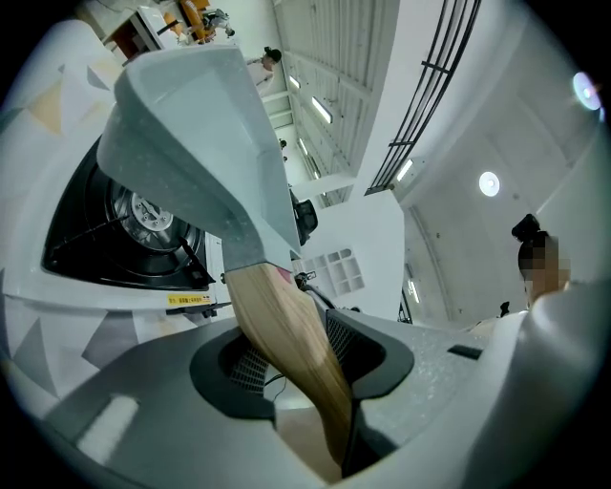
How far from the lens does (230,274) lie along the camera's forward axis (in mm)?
81

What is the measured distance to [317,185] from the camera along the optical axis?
8.676 ft

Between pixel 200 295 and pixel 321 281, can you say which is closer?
pixel 200 295

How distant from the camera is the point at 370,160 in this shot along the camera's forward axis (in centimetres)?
222.2

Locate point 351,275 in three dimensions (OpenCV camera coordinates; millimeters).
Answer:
(991, 709, 2930)

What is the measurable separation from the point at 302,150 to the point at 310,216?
448.5 centimetres

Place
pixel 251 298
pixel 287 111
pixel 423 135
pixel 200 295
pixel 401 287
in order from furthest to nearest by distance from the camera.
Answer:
1. pixel 287 111
2. pixel 401 287
3. pixel 423 135
4. pixel 200 295
5. pixel 251 298

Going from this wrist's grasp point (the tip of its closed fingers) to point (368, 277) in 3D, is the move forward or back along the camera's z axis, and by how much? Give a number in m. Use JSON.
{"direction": "forward", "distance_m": 2.799}

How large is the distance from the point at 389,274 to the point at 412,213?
2.951 meters

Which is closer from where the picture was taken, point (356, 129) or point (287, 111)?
point (356, 129)

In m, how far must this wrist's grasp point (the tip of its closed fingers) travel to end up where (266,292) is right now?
0.050

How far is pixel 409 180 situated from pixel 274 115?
5226mm

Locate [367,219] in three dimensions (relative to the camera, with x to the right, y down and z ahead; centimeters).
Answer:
(145.2, -53.8, 319.8)

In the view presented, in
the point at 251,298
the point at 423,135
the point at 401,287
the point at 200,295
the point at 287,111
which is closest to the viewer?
the point at 251,298

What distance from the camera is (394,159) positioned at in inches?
99.44

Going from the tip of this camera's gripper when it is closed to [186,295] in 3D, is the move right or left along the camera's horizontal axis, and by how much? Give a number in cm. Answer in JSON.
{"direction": "left", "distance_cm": 16.1}

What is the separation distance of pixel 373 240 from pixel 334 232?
3.016 ft

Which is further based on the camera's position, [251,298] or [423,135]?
[423,135]

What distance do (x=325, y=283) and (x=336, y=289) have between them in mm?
278

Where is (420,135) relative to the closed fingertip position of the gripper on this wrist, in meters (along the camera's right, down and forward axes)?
(2.121, -2.029, 1.747)

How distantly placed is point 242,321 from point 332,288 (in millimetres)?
3043

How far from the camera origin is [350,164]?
106.73 inches

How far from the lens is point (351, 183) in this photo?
2.743 m

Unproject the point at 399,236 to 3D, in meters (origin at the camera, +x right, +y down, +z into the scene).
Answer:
(2.276, -0.139, 3.111)

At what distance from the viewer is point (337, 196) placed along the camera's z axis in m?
3.804

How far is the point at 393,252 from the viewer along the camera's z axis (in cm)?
302.9

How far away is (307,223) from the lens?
46.81 inches
